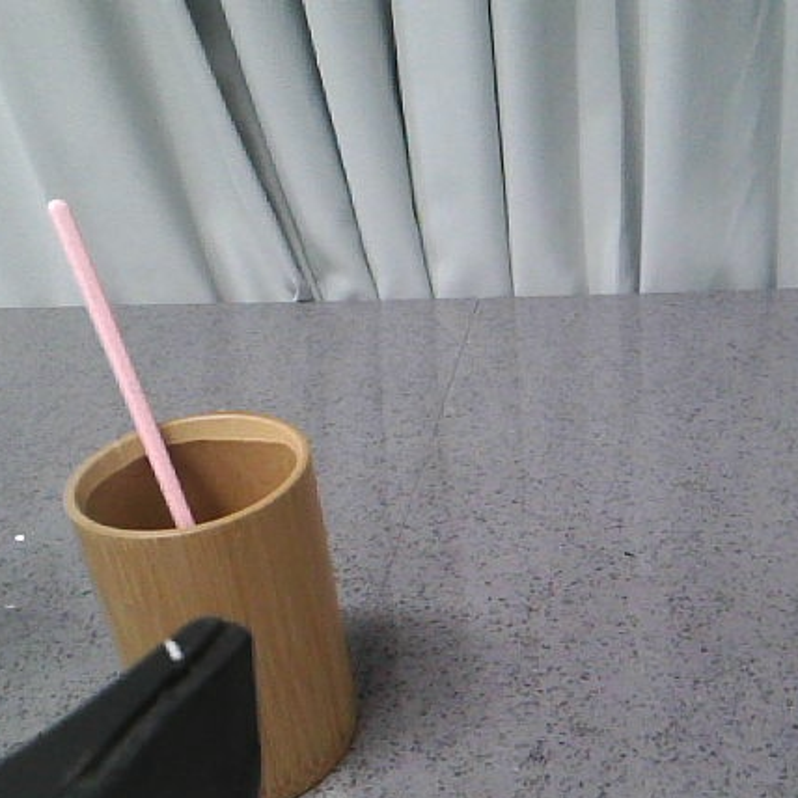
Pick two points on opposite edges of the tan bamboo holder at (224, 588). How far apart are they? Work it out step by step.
Real size ≈ 15.0 cm
Edge pixels: (169, 422), (294, 797)
Size in pixels = sqrt((294 - 169)^2 + (797 - 422)^2) = 395 px
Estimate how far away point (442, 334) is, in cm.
73.5
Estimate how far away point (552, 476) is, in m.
0.543
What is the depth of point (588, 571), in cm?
46.2
